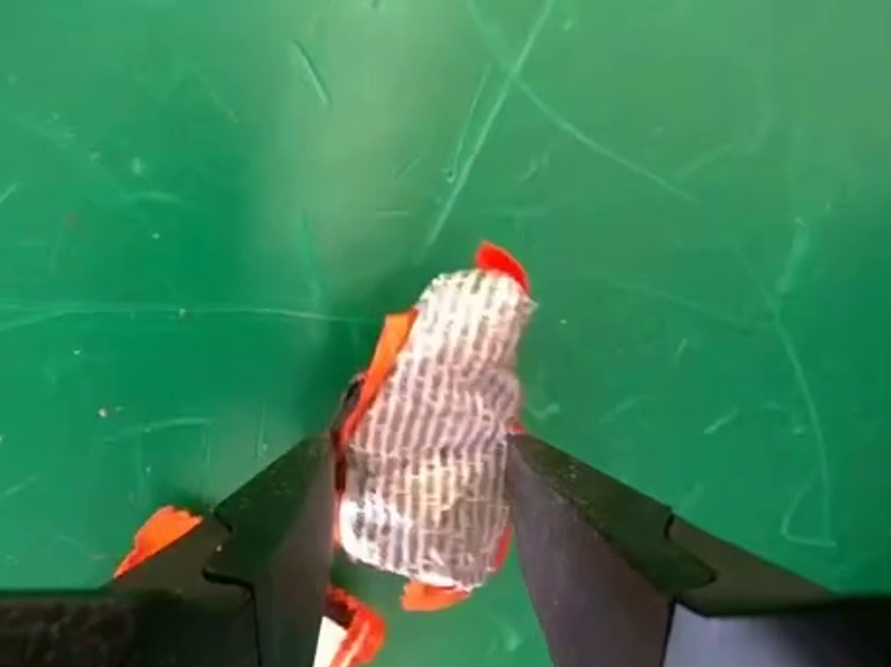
Input: What 3D move, in the hand's own frame, puts the fingertips on the red wrapped candy?
Output: right 0.1 centimeters; up 0.8 centimeters; back 0.5 centimeters
